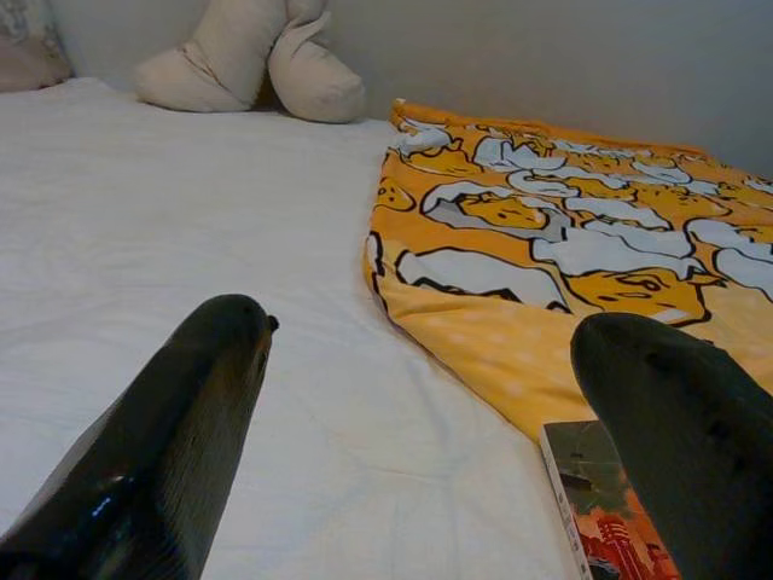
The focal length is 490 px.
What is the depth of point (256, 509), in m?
0.22
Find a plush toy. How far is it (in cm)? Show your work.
Location: (213, 73)
Edge pixels: (146, 61), (339, 61)
Apparent span = 339 - 146 = 193 px
Actual span ≈ 38.4 cm
Depth = focal length * actual span / apparent span = 490 * 38.4 / 193 = 97.5 cm
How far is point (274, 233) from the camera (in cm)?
49.7
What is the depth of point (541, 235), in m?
0.54
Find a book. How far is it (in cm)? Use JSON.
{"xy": [616, 543], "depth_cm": 20.9}
